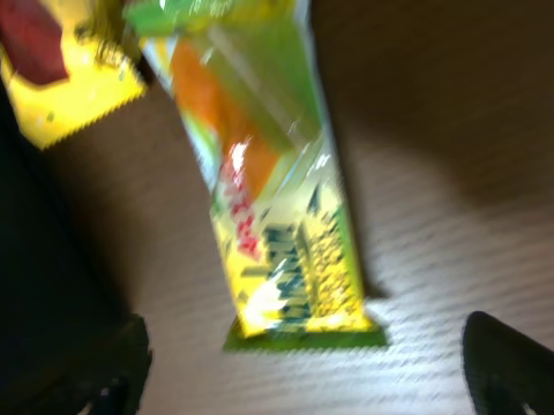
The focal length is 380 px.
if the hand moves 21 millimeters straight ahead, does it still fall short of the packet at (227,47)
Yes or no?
Yes.
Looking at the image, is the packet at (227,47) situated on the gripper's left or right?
My answer: left.
